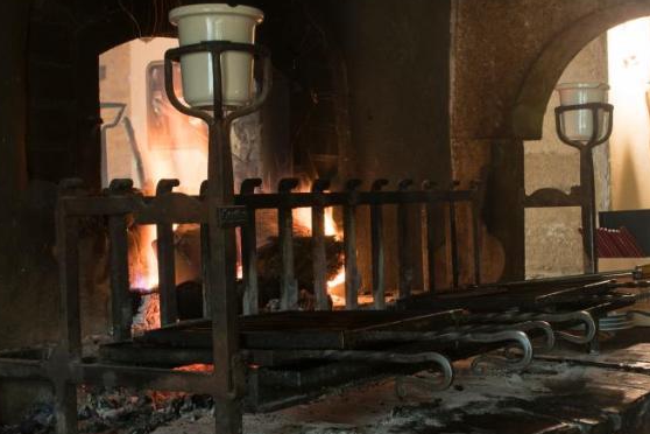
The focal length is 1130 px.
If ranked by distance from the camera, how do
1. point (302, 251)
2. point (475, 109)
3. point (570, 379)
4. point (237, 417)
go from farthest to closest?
point (475, 109)
point (302, 251)
point (570, 379)
point (237, 417)

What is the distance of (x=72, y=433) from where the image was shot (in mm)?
2463

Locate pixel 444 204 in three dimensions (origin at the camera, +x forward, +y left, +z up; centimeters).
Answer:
(453, -48, 5)

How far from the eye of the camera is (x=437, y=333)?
2573 mm

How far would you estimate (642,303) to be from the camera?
455 centimetres

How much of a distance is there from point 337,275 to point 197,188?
7.30ft

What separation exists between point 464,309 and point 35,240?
1159mm

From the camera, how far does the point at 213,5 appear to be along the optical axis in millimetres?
2265

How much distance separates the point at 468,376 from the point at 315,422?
0.87m

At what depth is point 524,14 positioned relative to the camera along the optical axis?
15.3ft

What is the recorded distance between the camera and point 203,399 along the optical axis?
9.99 feet

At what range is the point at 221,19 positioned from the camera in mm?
2293

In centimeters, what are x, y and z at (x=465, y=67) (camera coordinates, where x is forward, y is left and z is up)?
(477, -59, 63)

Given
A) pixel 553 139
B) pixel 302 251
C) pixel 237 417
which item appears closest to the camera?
pixel 237 417

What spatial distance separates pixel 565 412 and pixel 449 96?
2183 mm

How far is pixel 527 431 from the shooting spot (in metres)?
2.62

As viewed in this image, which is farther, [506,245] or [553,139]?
[553,139]

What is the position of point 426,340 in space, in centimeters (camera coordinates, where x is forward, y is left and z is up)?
(264, -24, -29)

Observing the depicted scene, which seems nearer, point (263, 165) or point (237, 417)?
point (237, 417)

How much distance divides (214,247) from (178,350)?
38cm

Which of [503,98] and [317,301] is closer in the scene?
[317,301]

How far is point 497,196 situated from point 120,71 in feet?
15.5

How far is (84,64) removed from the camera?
3079 mm
